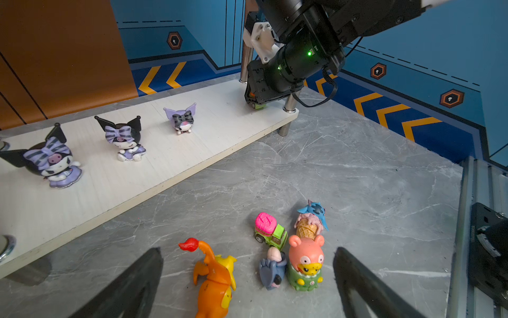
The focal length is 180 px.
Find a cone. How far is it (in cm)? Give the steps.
Location: (305, 230)
Opposite edges: (297, 226), (316, 232)
Size in the image = sqrt((316 - 297)^2 + (232 - 226)^2) = 20 px
Actual size ≈ 2.8 cm
Distance from the camera = focal length * actual size / size in the image = 180 * 2.8 / 20 = 25.2 cm
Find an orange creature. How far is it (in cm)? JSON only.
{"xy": [214, 298], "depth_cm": 18.8}
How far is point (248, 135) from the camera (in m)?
0.331
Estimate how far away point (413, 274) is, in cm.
26.5
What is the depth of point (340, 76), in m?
0.664
